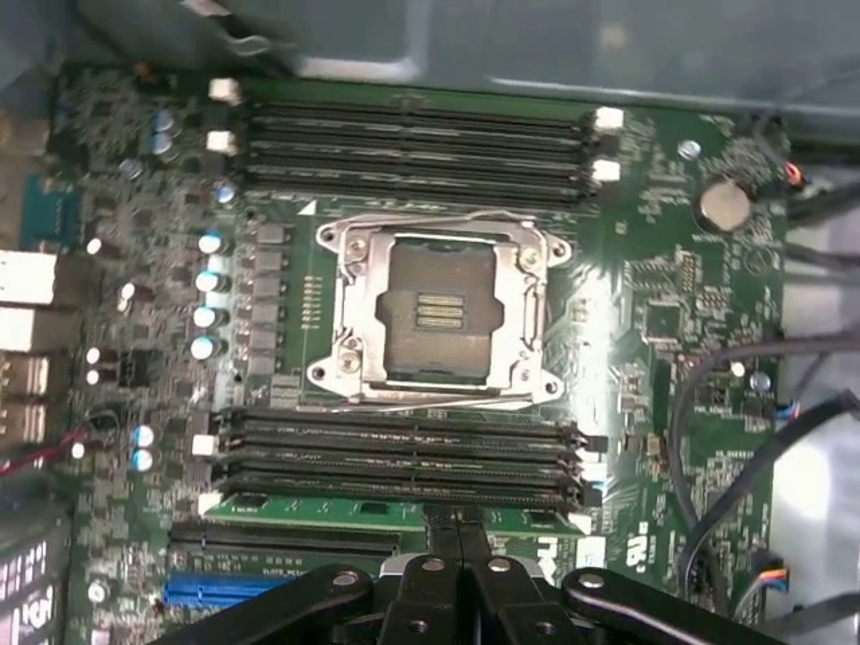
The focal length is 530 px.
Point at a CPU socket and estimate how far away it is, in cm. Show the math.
Position in the image: (440, 305)
Endpoints: (335, 303), (544, 315)
Size in pixels = √((544 − 335)² + (315 − 303)²) = 209 px
Real size ≈ 8.4 cm
Depth = focal length × real size ÷ size in pixels = 530 × 8.4 ÷ 209 = 21.3 cm
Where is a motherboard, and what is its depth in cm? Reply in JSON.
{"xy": [380, 305], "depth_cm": 21.3}
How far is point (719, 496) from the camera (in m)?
0.217
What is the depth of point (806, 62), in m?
0.186
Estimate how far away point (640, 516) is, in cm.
21.7
